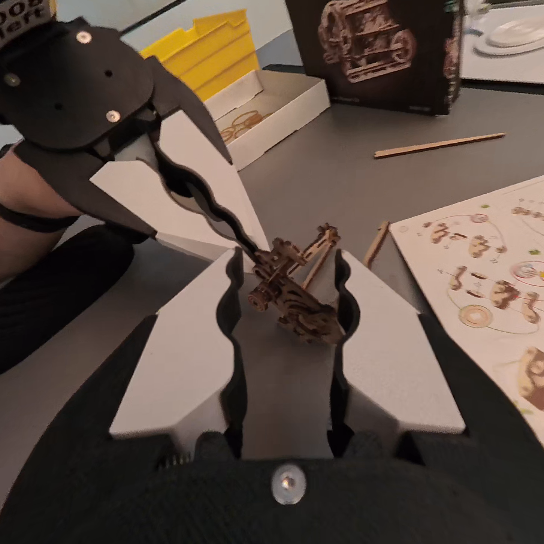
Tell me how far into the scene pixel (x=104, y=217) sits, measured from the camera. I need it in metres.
0.157 metres.
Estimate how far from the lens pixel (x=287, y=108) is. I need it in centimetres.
36.1 centimetres.
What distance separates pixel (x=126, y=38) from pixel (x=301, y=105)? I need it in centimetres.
267.5 centimetres.
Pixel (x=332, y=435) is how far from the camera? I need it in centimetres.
15.6 centimetres.
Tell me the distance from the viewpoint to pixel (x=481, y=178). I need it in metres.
0.222 metres.
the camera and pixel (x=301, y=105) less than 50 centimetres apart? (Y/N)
Y.
